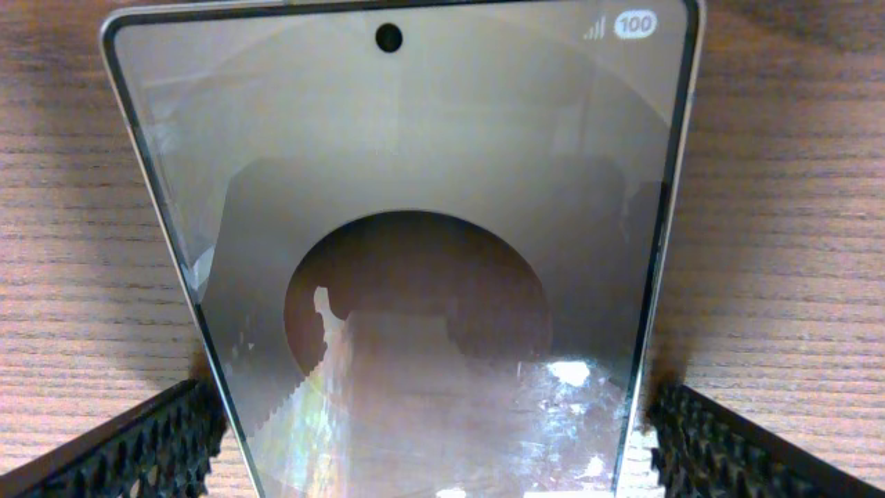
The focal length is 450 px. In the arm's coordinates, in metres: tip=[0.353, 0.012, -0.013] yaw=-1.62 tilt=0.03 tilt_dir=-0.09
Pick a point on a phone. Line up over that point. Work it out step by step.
Phone: pixel (410, 154)
Where the gripper would land: (441, 408)
Offset right in the picture ≈ -0.005 m
Offset up in the picture ≈ 0.055 m
Picture right, in the arm's axes = (cos(yaw), sin(yaw)) = (cos(-1.62), sin(-1.62)) = (-0.049, -0.999)
Picture up, in the arm's axes = (-sin(yaw), cos(yaw)) = (0.999, -0.049)
Move = offset right * picture right + offset up * picture up = -0.005 * (-0.049, -0.999) + 0.055 * (0.999, -0.049) = (0.055, 0.002) m
Target = tip + move = (0.353, 0.012) + (0.055, 0.002) = (0.408, 0.014) m
Length of the move = sqrt(0.055^2 + 0.002^2) = 0.055 m
Lined up already (within 0.02 m)? 0.055 >= 0.02, so no
